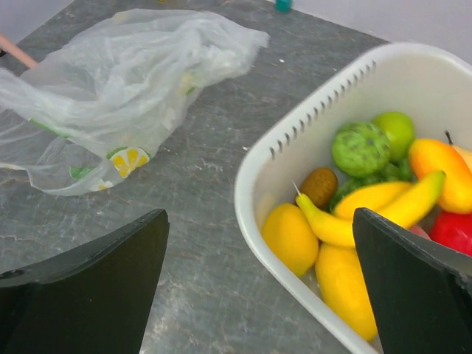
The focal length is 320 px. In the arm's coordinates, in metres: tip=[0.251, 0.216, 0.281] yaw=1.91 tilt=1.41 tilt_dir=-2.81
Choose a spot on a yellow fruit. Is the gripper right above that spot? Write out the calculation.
Yellow fruit: pixel (289, 237)
Going straight down, the gripper lands at: (261, 305)
Offset right in the picture ≈ 0.031 m
Offset up in the picture ≈ 0.061 m
Picture right, in the arm's axes = (cos(yaw), sin(yaw)) = (cos(1.91), sin(1.91)) = (-0.333, 0.943)
Picture up, in the arm's axes = (-sin(yaw), cos(yaw)) = (-0.943, -0.333)
Move = offset right × picture right + offset up × picture up = 0.031 × (-0.333, 0.943) + 0.061 × (-0.943, -0.333) = (-0.068, 0.009) m
New position = tip + move = (0.251, 0.216) + (-0.068, 0.009) = (0.183, 0.225) m
Distance to move = √((-0.068)² + 0.009²) = 0.069 m
Lined up (within 0.02 m)? 0.069 ≥ 0.02, so no
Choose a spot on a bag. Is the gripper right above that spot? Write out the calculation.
Bag: pixel (79, 121)
Going straight down, the gripper lands at: (261, 305)
Offset right in the picture ≈ -0.171 m
Offset up in the picture ≈ 0.137 m
Picture right, in the arm's axes = (cos(yaw), sin(yaw)) = (cos(1.91), sin(1.91)) = (-0.333, 0.943)
Picture up, in the arm's axes = (-sin(yaw), cos(yaw)) = (-0.943, -0.333)
Move = offset right × picture right + offset up × picture up = -0.171 × (-0.333, 0.943) + 0.137 × (-0.943, -0.333) = (-0.072, -0.207) m
New position = tip + move = (0.251, 0.216) + (-0.072, -0.207) = (0.179, 0.009) m
Distance to move = √((-0.072)² + (-0.207)²) = 0.219 m
Lined up (within 0.02 m)? 0.219 ≥ 0.02, so no
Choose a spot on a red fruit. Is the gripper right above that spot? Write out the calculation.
Red fruit: pixel (470, 232)
Going straight down, the gripper lands at: (261, 305)
Offset right in the picture ≈ 0.231 m
Offset up in the picture ≈ 0.064 m
Picture right, in the arm's axes = (cos(yaw), sin(yaw)) = (cos(1.91), sin(1.91)) = (-0.333, 0.943)
Picture up, in the arm's axes = (-sin(yaw), cos(yaw)) = (-0.943, -0.333)
Move = offset right × picture right + offset up × picture up = 0.231 × (-0.333, 0.943) + 0.064 × (-0.943, -0.333) = (-0.137, 0.197) m
New position = tip + move = (0.251, 0.216) + (-0.137, 0.197) = (0.114, 0.413) m
Distance to move = √((-0.137)² + 0.197²) = 0.240 m
Lined up (within 0.02 m)? 0.240 ≥ 0.02, so no
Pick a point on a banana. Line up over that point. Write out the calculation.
Banana: pixel (369, 197)
Going straight down, the gripper lands at: (261, 305)
Offset right in the picture ≈ 0.124 m
Offset up in the picture ≈ 0.104 m
Picture right, in the arm's axes = (cos(yaw), sin(yaw)) = (cos(1.91), sin(1.91)) = (-0.333, 0.943)
Picture up, in the arm's axes = (-sin(yaw), cos(yaw)) = (-0.943, -0.333)
Move = offset right × picture right + offset up × picture up = 0.124 × (-0.333, 0.943) + 0.104 × (-0.943, -0.333) = (-0.139, 0.082) m
New position = tip + move = (0.251, 0.216) + (-0.139, 0.082) = (0.112, 0.298) m
Distance to move = √((-0.139)² + 0.082²) = 0.161 m
Lined up to begin with (within 0.02 m)? 0.161 ≥ 0.02, so no
